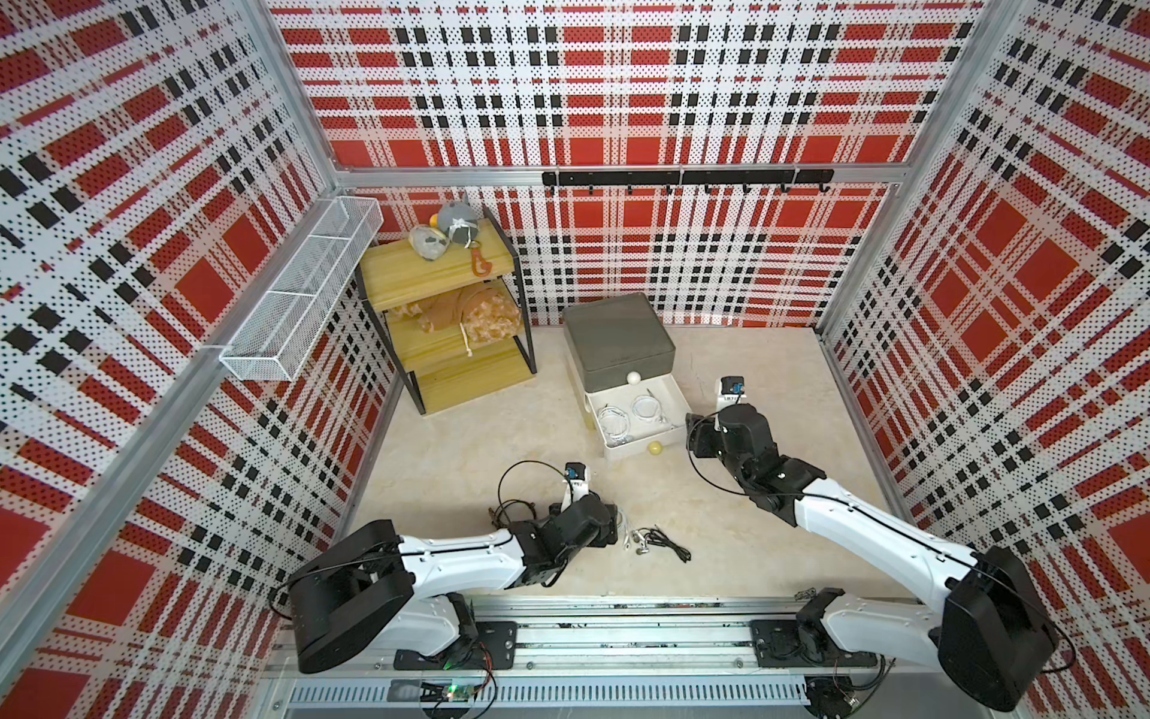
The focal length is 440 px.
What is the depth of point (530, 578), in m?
0.608
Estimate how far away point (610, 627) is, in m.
0.775
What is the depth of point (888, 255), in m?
1.019
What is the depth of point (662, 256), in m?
1.118
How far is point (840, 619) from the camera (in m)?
0.611
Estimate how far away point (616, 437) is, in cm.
92.1
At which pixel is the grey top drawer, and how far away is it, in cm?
(615, 340), 92.3 cm
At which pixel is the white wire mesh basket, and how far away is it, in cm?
(274, 344), 69.4 cm
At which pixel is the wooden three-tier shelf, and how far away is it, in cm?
(456, 319), 92.3 cm
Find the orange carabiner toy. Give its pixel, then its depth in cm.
(481, 267), 87.1 cm
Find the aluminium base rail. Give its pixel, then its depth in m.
(597, 652), 0.746 m
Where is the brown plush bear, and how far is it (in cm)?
(487, 312), 90.1 cm
